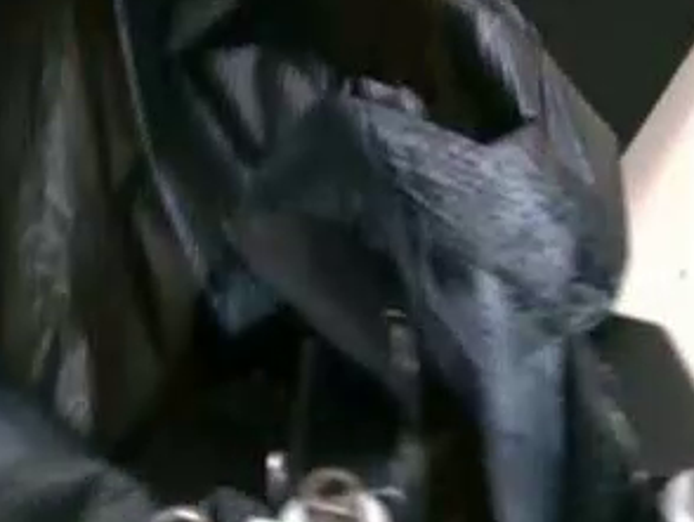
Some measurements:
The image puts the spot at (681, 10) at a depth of 31.4 centimetres.
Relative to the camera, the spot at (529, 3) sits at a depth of 36.6 centimetres.
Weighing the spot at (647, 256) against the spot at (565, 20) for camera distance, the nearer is the spot at (565, 20).
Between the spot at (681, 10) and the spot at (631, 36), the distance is 2.3 centimetres.
